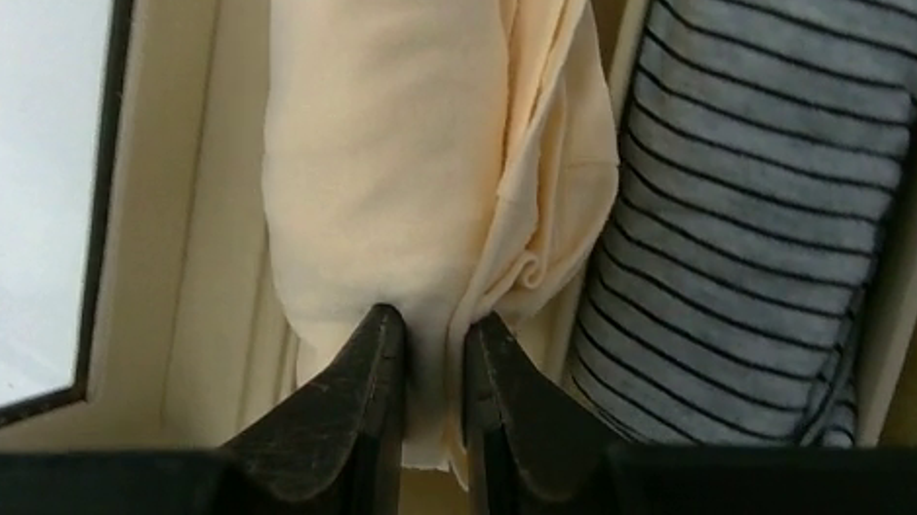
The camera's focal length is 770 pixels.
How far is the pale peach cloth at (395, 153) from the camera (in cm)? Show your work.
True size ≈ 6.4 cm
Edge pixels: (266, 153), (615, 153)
Apparent size = 615 - 266 = 349 px
Distance = focal length * true size / apparent size = 770 * 6.4 / 349 = 14.1 cm
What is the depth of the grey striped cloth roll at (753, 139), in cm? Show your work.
True size ≈ 4.8 cm
Edge pixels: (630, 107), (898, 177)
Apparent size = sqrt((898 - 630)^2 + (177 - 107)^2) = 277 px
Distance = focal length * true size / apparent size = 770 * 4.8 / 277 = 13.3 cm
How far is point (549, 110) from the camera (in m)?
0.14
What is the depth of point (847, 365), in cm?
14.2
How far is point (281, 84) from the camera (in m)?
0.14
